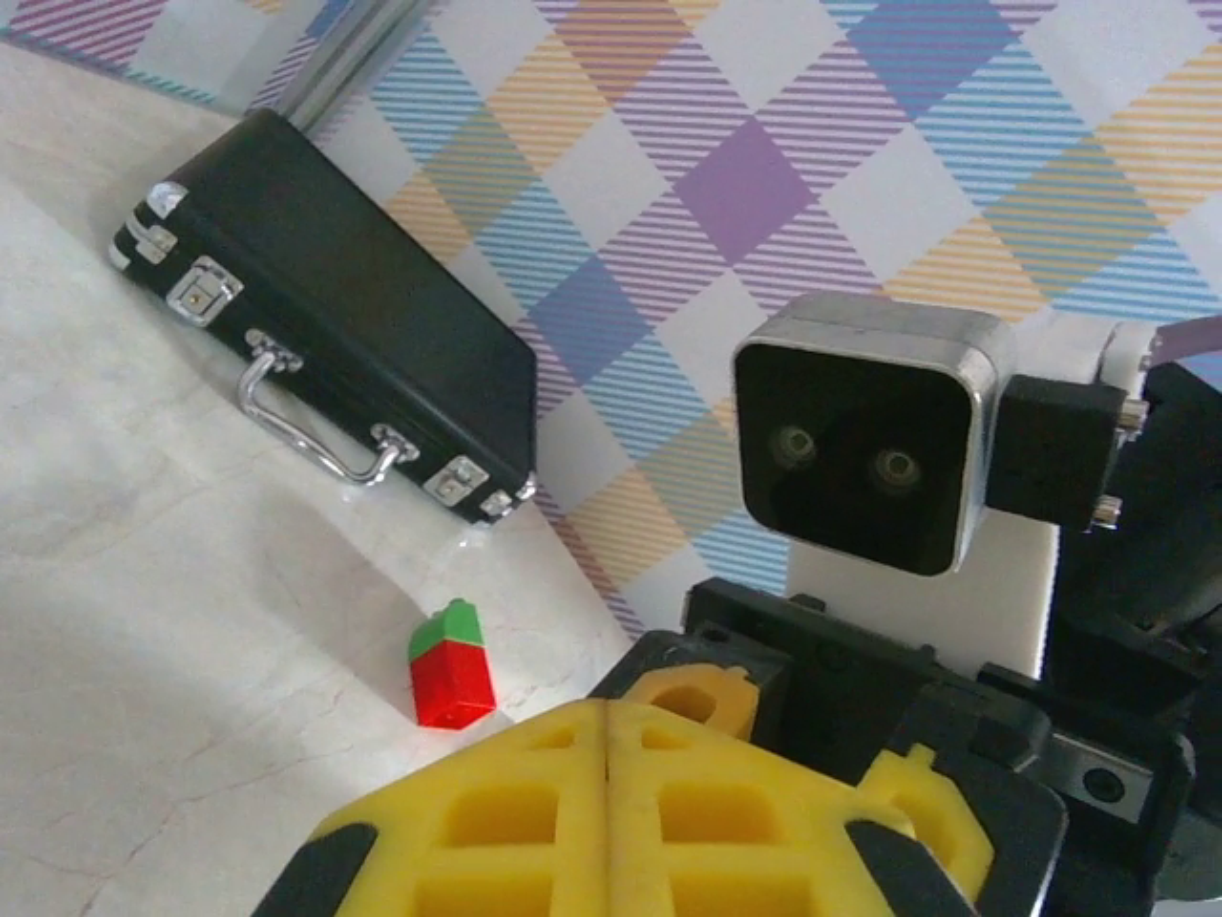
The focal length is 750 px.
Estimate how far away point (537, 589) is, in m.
0.59
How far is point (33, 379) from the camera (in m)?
0.35
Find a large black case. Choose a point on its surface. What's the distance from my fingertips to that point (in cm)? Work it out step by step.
Where the fingertips would meet: pixel (606, 744), depth ≈ 9.3 cm
Large black case: pixel (256, 239), depth ≈ 44.0 cm
Forward = object depth - fingertip depth = 44.0 - 9.3 = 34.7 cm
Right of the fingertips ≈ -20.3 cm
Down from the fingertips ≈ -16.6 cm
Total distance = √(forward² + right² + down²) = √(34.7² + (-20.3)² + (-16.6)²) = 43.5 cm
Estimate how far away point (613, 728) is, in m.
0.08
